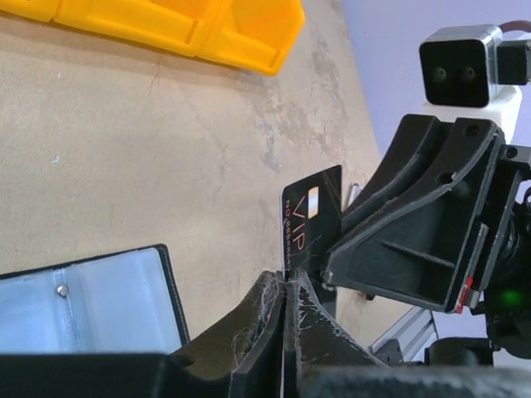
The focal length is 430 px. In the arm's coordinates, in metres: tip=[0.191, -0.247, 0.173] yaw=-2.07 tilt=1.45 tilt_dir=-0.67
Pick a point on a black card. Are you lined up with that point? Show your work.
Black card: at (312, 208)
Spot straight below the gripper: (52, 336)
Error right in the picture ≈ 0.006 m
Error up in the picture ≈ 0.029 m
Picture right, in the arm's axes = (cos(yaw), sin(yaw)) = (cos(-2.07), sin(-2.07)) = (-0.479, -0.878)
Picture up, in the arm's axes = (-sin(yaw), cos(yaw)) = (0.878, -0.479)
Move = error right · picture right + error up · picture up = 0.006 · (-0.479, -0.878) + 0.029 · (0.878, -0.479) = (0.023, -0.019) m
New position = tip + move = (0.191, -0.247) + (0.023, -0.019) = (0.214, -0.266) m
Distance to move = √(0.023² + (-0.019)²) = 0.030 m
Lined up (within 0.02 m)? 0.030 ≥ 0.02, so no
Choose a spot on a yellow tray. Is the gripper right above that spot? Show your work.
Yellow tray: at (219, 14)
Spot straight below the gripper: (52, 336)
Error right in the picture ≈ 0.022 m
Error up in the picture ≈ 0.246 m
Picture right, in the arm's axes = (cos(yaw), sin(yaw)) = (cos(-2.07), sin(-2.07)) = (-0.479, -0.878)
Picture up, in the arm's axes = (-sin(yaw), cos(yaw)) = (0.878, -0.479)
Move = error right · picture right + error up · picture up = 0.022 · (-0.479, -0.878) + 0.246 · (0.878, -0.479) = (0.205, -0.137) m
New position = tip + move = (0.191, -0.247) + (0.205, -0.137) = (0.396, -0.384) m
Distance to move = √(0.205² + (-0.137)²) = 0.247 m
Lined up (within 0.02 m)? 0.247 ≥ 0.02, so no
